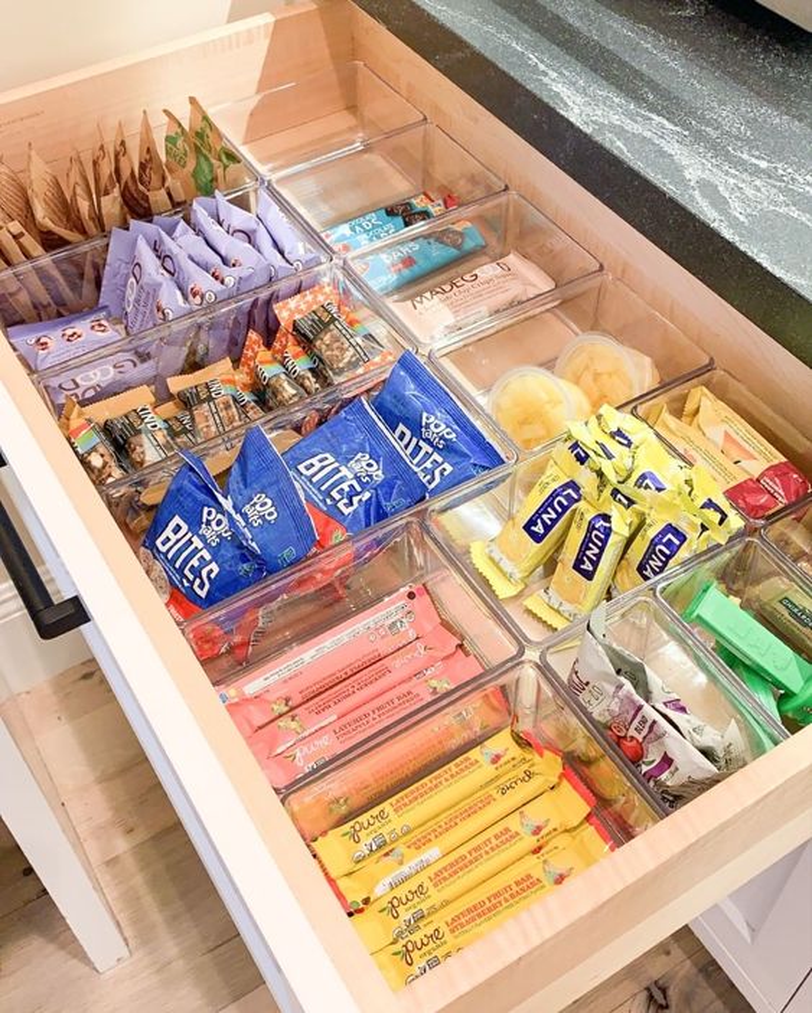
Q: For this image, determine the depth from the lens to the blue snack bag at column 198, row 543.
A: 1037 millimetres.
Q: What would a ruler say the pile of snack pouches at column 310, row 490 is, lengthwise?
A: 231 millimetres.
